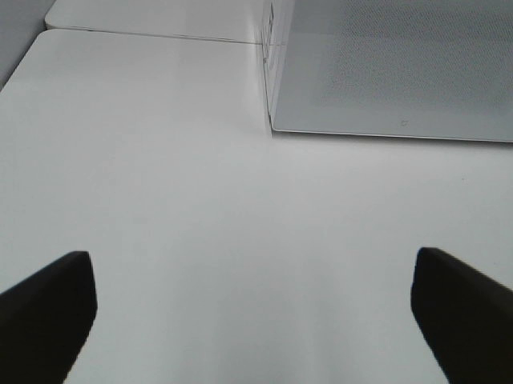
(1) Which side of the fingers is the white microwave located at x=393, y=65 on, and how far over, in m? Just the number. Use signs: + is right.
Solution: +0.164
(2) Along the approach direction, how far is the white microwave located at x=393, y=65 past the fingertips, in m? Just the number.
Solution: 0.367
